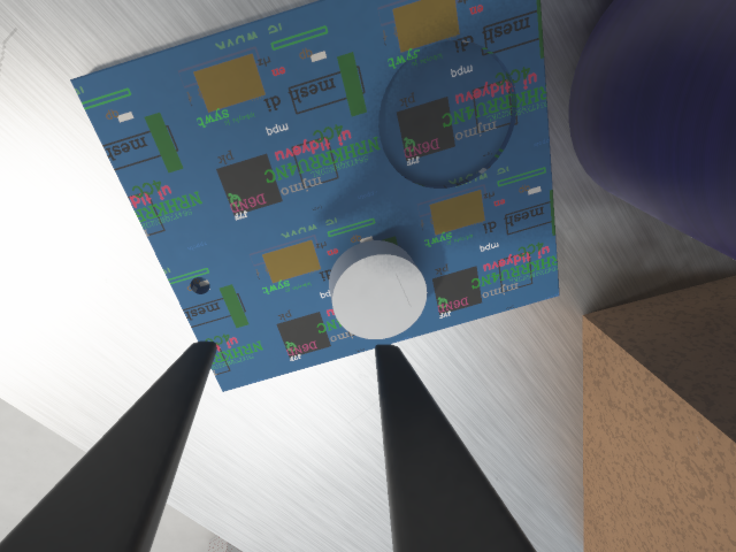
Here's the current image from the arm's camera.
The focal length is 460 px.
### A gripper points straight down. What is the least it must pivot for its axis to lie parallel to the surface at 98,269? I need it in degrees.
90

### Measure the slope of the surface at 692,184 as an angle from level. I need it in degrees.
87

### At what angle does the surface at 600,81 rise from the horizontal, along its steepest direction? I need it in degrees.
85

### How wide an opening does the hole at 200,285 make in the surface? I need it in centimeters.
0.7

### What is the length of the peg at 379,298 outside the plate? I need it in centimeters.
1.3

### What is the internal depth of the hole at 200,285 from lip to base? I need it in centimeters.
0.5

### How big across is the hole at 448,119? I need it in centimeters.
4.4

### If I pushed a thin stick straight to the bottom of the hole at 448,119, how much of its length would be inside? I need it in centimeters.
0.3

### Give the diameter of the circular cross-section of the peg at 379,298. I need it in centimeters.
3.2

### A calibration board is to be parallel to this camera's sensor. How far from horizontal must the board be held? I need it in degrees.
27

